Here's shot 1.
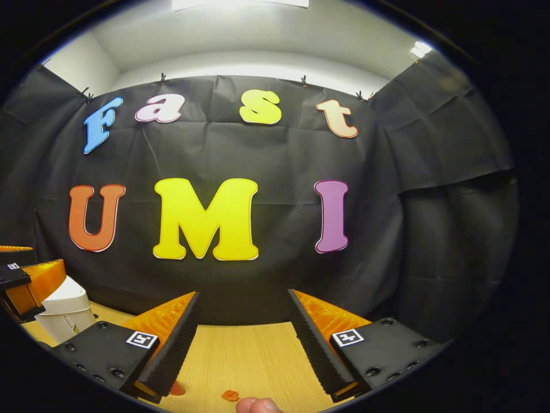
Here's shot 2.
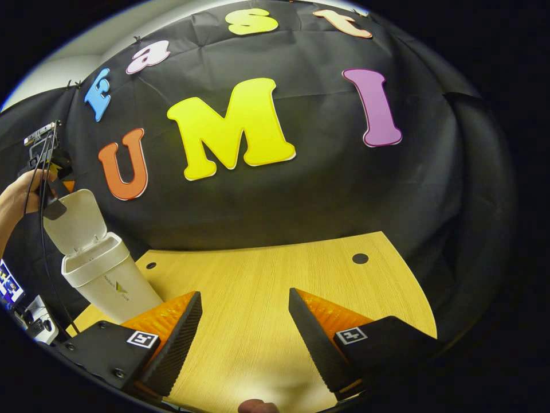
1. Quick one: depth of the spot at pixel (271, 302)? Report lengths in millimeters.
419 millimeters.
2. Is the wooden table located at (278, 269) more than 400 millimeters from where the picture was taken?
Yes.
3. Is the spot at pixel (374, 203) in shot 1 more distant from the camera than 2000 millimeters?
No.
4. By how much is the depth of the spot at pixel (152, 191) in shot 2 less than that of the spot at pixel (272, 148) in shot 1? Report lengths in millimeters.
135 millimeters.
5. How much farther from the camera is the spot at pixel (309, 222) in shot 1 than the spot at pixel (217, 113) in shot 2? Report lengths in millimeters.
186 millimeters.
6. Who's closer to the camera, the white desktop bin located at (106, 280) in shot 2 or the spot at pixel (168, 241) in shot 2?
The white desktop bin located at (106, 280) in shot 2.
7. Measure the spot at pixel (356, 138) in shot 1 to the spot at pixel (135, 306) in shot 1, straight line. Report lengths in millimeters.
1298 millimeters.
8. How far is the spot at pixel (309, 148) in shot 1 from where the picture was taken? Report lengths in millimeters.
735 millimeters.
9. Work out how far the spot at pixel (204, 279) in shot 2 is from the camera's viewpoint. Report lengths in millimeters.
520 millimeters.
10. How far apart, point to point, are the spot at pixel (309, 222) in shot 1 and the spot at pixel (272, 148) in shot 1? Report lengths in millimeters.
342 millimeters.
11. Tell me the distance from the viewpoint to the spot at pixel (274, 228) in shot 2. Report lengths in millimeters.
618 millimeters.
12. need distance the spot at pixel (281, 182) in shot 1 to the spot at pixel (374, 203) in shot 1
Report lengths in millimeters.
451 millimeters.
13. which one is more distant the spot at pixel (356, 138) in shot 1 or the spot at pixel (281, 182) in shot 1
The spot at pixel (356, 138) in shot 1.
